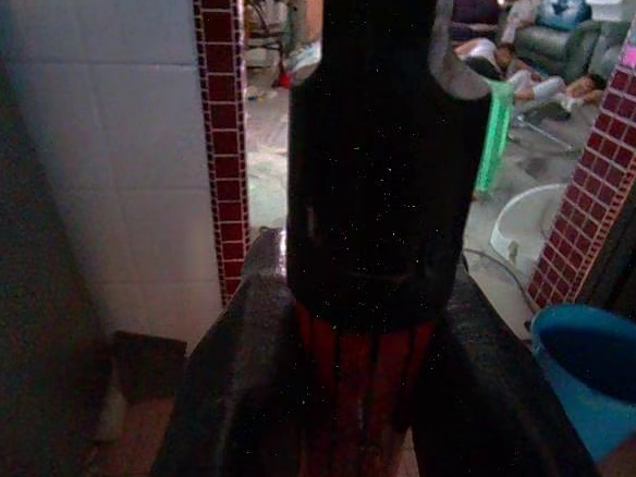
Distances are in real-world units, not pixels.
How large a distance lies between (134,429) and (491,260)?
1.173 metres

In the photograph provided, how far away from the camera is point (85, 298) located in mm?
911

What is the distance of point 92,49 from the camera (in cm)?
71.0

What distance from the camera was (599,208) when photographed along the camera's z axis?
108.6 cm

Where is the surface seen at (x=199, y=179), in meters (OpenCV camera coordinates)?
(-0.228, -0.115, 0.852)

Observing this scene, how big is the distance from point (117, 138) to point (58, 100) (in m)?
0.109

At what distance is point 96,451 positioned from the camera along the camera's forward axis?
36.31 inches

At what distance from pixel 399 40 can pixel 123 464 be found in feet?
3.462

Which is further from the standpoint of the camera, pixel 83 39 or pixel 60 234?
pixel 60 234

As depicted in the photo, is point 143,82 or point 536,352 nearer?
point 143,82

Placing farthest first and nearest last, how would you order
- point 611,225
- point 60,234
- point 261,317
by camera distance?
point 611,225, point 60,234, point 261,317

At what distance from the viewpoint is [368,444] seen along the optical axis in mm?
74

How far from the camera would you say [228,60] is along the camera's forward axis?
73.2 centimetres

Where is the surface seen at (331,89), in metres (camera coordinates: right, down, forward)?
(0.002, -0.022, 0.066)

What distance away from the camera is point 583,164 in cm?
113.4

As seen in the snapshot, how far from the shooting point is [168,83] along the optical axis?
29.43 inches

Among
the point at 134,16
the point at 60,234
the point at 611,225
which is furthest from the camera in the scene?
the point at 611,225

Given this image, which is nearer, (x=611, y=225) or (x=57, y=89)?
(x=57, y=89)

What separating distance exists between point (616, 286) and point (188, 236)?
3.608 feet

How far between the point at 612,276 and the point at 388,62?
4.379 feet

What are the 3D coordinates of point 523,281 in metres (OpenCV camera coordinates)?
(0.649, 0.136, 1.410)

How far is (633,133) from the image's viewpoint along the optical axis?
0.985 meters

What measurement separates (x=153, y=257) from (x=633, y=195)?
1.086 metres
